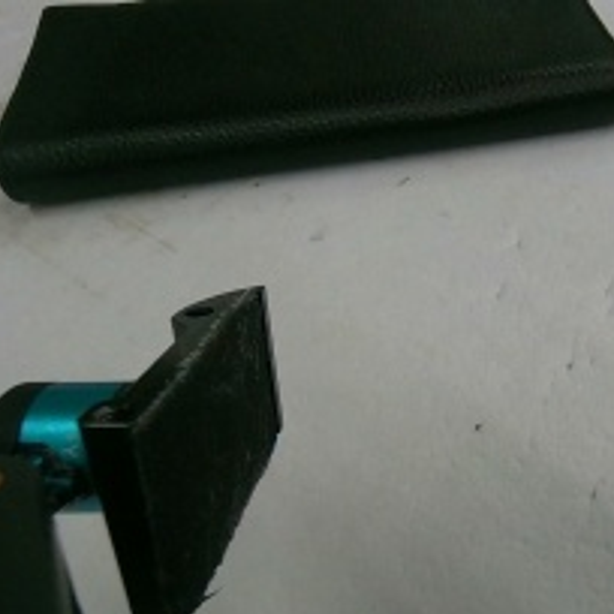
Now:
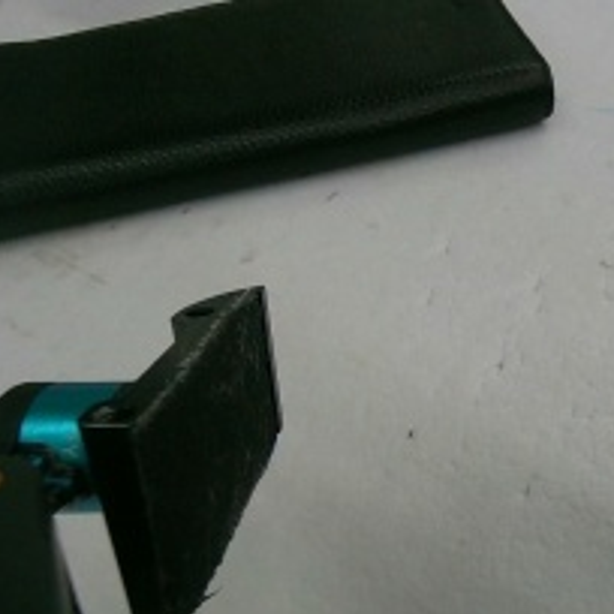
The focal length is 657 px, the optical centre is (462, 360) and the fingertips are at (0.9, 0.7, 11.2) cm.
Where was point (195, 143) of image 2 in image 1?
[274, 118]
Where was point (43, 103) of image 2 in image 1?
[124, 67]
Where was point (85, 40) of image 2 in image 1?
[167, 6]
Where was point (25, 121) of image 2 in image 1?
[106, 84]
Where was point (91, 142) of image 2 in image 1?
[171, 110]
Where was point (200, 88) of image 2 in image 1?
[280, 63]
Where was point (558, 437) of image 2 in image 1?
out of view
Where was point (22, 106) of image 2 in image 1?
[103, 68]
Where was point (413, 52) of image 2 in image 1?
[495, 42]
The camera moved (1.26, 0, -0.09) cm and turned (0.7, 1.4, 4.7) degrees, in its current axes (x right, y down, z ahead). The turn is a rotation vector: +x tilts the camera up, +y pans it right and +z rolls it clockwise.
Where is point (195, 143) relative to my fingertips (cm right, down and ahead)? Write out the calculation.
In image 1: (274, 118)
Lens distortion: small
Corrected for the turn = (274, 118) rotated by (-0.7, -1.4, -4.7) degrees = (238, 142)
Parallax in x = 238 − 195 = 43 px
Pixels from centre = 238 − 462 = -224 px
Depth = (focal length × move right − pixels from centre × move ahead) ÷ parallax = (657 × 1.26 − (-224) × (-0.09)) ÷ 43 = (827.82 − 20.16) ÷ 43 = 807.66 ÷ 43 = 18.8 cm
Right of the camera = (x − centre x) × depth ÷ focal length = (195 − 462) × 18.8 ÷ 657 = -7.6 cm
Down from the camera = (y − centre y) × depth ÷ focal length = (143 − 360) × 18.8 ÷ 657 = -6.2 cm
From the fingertips = (right, down, depth) − fingertips = (-7.6, -6.2, 18.8) − (0.9, 0.7, 11.2) = (-8.5, -6.9, 7.6) cm
Between the fingers? no
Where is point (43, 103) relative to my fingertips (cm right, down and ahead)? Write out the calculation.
In image 1: (124, 67)
Lens distortion: small
Corrected for the turn = (124, 67) rotated by (-0.7, -1.4, -4.7) degrees = (82, 102)
Parallax in x = 82 − 43 = 39 px
Pixels from centre = 82 − 462 = -380 px
Depth = (focal length × move right − pixels from centre × move ahead) ÷ parallax = (657 × 1.26 − (-380) × (-0.09)) ÷ 39 = (827.82 − 34.2) ÷ 39 = 793.62 ÷ 39 = 20.3 cm
Right of the camera ≈ -13.1 cm
Down from the camera ≈ -8.1 cm
From the fingertips = (right, down, depth) − fingertips = (-13.1, -8.1, 20.3) − (0.9, 0.7, 11.2) = (-14.0, -8.8, 9.1) cm
Between the fingers? no
